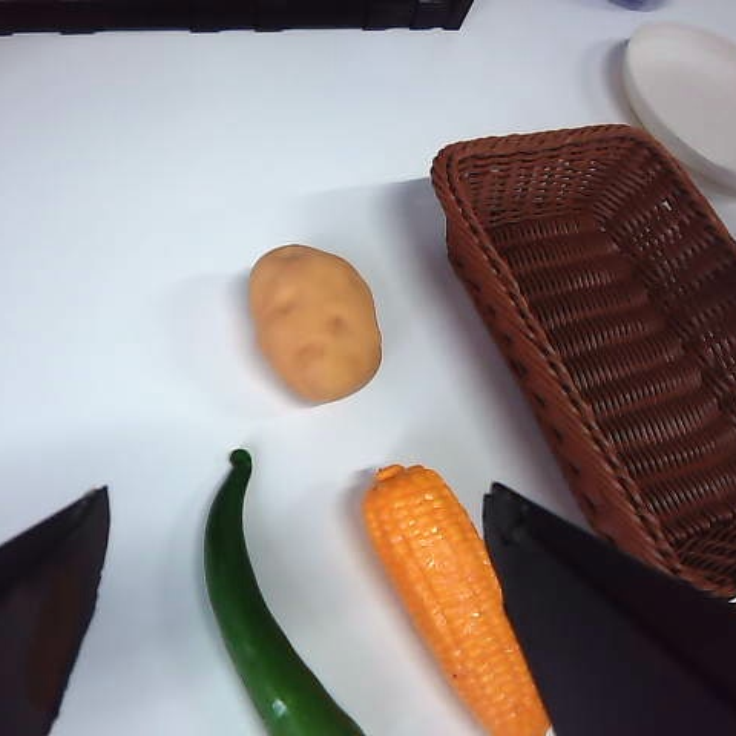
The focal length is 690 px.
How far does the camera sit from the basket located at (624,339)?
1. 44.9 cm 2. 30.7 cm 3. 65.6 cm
1.
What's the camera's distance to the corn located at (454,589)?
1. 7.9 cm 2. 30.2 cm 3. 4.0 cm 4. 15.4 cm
2.
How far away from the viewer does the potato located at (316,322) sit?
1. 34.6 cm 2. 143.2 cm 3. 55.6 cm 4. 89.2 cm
1.
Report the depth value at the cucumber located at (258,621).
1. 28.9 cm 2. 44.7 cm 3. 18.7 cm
1.
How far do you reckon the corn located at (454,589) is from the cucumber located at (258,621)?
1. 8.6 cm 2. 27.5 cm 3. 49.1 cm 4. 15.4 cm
1.
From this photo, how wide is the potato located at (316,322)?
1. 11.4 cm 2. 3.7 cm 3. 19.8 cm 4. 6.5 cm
4.
